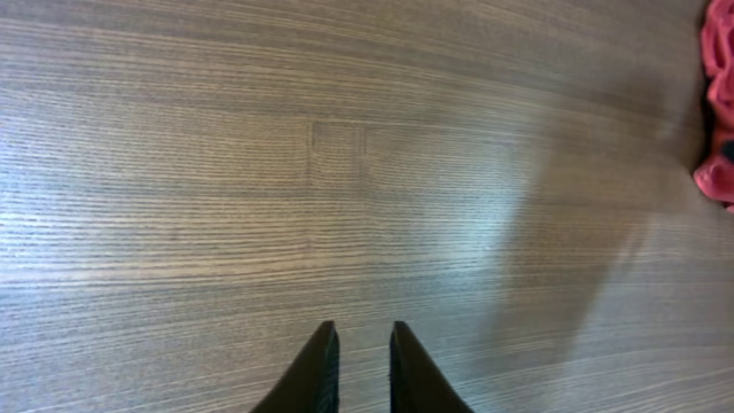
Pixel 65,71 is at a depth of 190 millimeters.
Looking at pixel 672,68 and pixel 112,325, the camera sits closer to pixel 112,325.
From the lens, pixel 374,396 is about 243 millimeters away.
